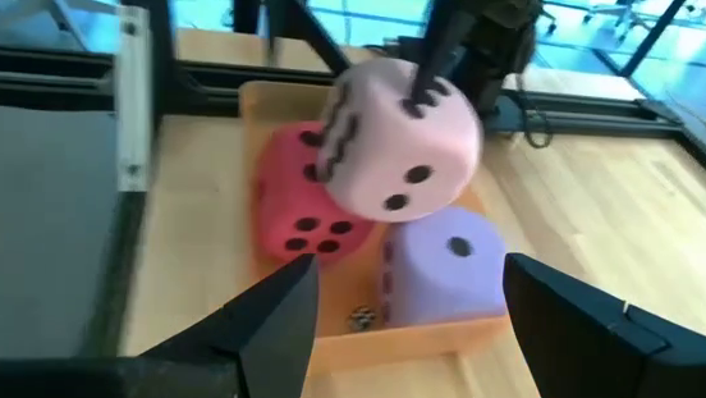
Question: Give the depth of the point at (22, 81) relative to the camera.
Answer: It's roughly 38.5cm from the lens.

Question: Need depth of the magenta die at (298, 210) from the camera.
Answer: The camera is 27.1cm from the magenta die at (298, 210).

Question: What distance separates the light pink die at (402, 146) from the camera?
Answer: The light pink die at (402, 146) sits about 22.3cm away.

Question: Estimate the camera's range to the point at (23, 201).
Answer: The point at (23, 201) sits about 33.4cm away.

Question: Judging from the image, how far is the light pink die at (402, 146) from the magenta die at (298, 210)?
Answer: roughly 8.6cm

